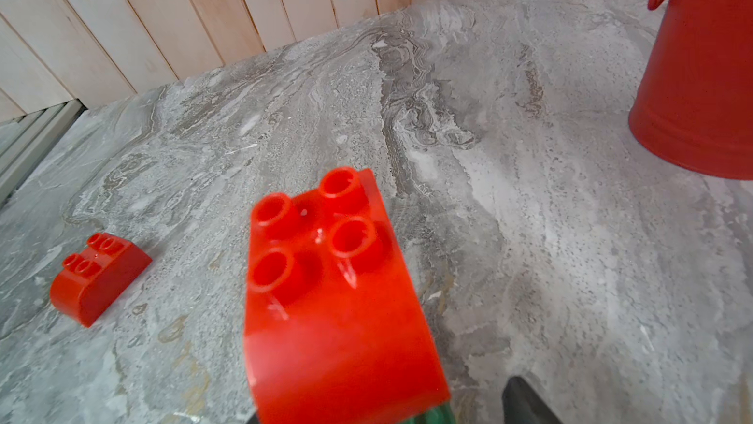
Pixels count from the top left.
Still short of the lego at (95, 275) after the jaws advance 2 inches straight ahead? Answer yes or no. yes
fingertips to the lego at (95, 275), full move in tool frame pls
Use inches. left 7.5, down 1.3, forward 3.8
